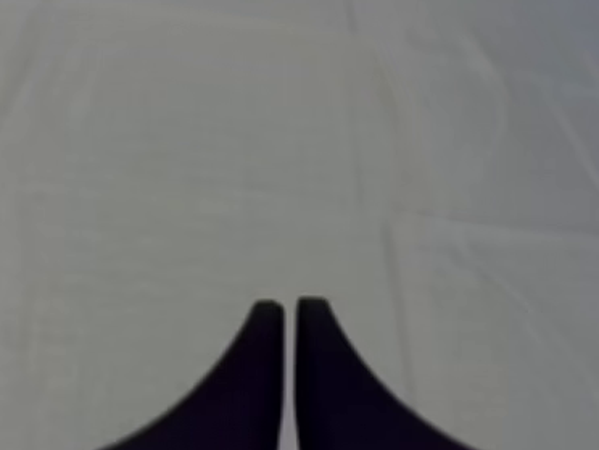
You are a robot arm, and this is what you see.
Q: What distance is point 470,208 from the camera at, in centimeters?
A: 37.9 cm.
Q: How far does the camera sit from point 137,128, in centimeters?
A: 36.9 cm.
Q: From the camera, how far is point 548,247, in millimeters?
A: 369 mm.
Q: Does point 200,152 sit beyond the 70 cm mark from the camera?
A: No.
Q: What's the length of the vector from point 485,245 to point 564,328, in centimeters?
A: 6.8 cm.
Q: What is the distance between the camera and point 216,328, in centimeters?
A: 29.3 cm.
